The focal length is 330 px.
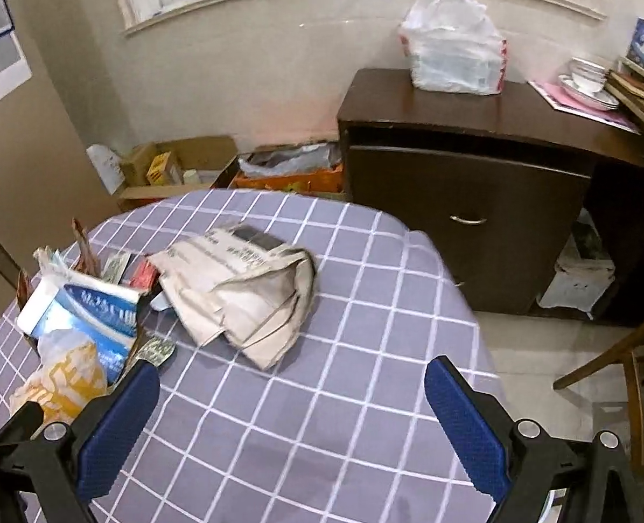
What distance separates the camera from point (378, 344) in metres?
0.228

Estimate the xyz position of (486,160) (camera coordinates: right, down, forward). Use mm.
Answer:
(329, -199, 581)

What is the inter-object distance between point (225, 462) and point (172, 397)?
66mm

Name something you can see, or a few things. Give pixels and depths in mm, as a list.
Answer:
- round bench [345,420]: 194 mm
- blister pack [155,351]: 237 mm
- blue-and-white box [86,318]: 232 mm
- orange-and-white bag [65,383]: 175 mm

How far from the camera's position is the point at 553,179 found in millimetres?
556

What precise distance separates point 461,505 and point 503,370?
0.874 m

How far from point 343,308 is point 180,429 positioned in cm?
15.1

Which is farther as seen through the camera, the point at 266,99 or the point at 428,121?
the point at 266,99

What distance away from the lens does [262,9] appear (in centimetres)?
79.2

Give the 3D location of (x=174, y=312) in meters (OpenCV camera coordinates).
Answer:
(-0.126, 0.044, 0.264)

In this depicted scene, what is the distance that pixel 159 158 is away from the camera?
46.79 inches

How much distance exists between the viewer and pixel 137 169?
44.53 inches

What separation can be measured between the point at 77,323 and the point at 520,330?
1.133 m

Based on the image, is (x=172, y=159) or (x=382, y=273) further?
(x=172, y=159)

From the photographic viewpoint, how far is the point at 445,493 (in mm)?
152

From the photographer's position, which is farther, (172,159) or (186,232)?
(172,159)

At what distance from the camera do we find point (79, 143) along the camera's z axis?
82.8cm

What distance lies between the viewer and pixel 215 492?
0.164 m
